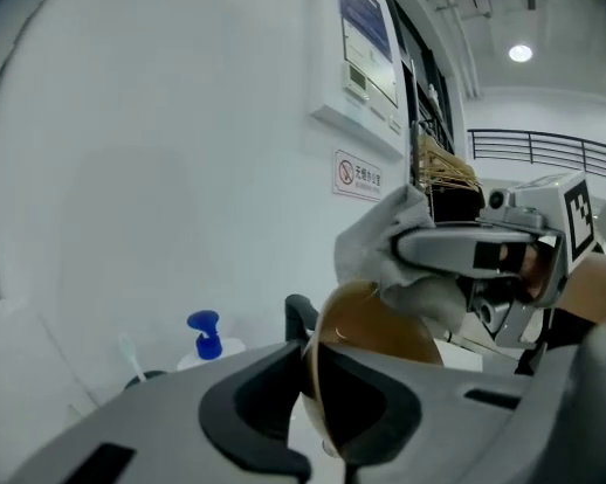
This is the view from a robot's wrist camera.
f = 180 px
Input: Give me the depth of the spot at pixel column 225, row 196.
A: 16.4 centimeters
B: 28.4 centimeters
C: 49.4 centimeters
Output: B: 28.4 centimeters
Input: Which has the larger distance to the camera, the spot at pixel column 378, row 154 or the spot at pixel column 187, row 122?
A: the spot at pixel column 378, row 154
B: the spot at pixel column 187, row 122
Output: A: the spot at pixel column 378, row 154
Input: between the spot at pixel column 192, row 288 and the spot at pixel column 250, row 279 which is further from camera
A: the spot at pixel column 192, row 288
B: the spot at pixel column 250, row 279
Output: B: the spot at pixel column 250, row 279
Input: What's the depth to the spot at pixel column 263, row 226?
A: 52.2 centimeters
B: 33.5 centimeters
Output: B: 33.5 centimeters
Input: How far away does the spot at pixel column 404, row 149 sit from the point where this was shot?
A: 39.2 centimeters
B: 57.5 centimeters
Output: B: 57.5 centimeters
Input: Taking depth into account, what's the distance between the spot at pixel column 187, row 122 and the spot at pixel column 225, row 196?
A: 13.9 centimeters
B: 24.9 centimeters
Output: A: 13.9 centimeters
